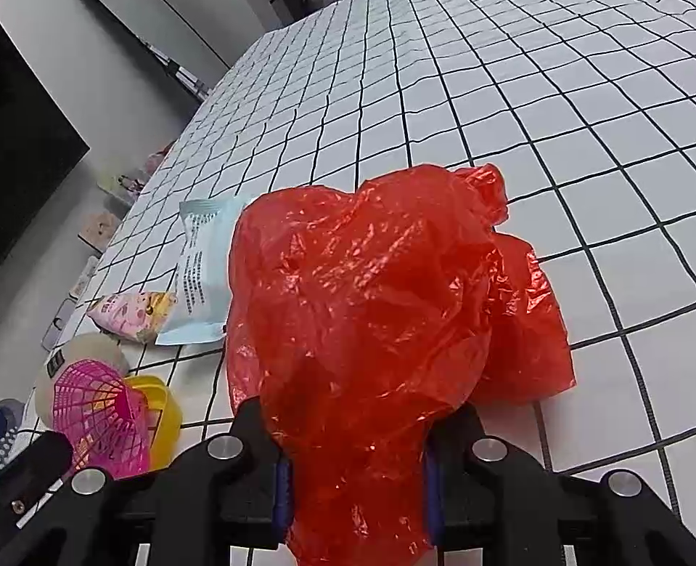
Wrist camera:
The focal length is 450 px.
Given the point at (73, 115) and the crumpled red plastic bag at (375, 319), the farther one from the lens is the point at (73, 115).
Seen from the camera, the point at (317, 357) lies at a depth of 8 cm.
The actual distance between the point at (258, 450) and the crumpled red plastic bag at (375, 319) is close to 3 cm.
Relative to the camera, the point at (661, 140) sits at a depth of 18 cm.
